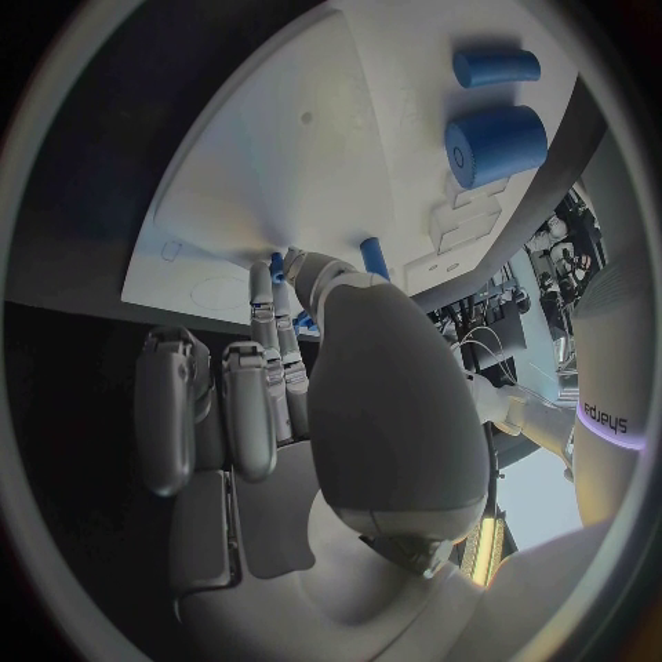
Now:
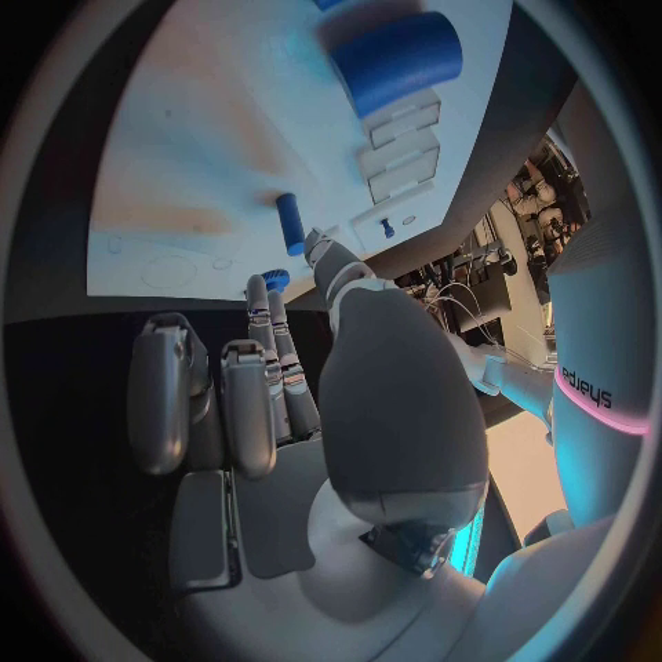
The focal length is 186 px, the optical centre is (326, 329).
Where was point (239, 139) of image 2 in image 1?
[349, 175]
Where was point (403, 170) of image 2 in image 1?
[468, 228]
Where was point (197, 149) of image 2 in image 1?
[309, 171]
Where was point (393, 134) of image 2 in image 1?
[470, 198]
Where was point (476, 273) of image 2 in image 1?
[492, 312]
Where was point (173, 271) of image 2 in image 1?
[227, 292]
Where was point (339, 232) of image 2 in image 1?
[393, 274]
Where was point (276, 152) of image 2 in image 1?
[374, 196]
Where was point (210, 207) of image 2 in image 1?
[295, 235]
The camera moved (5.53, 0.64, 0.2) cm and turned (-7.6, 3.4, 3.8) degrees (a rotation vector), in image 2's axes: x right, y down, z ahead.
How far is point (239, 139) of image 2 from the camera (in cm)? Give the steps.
Same point in image 1: (349, 175)
Lens distortion: too large to triangulate
Depth by eye ≈ 8.2 cm
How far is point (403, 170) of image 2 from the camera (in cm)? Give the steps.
Same point in image 1: (468, 228)
Lens distortion: too large to triangulate
Depth by eye ≈ 13.1 cm
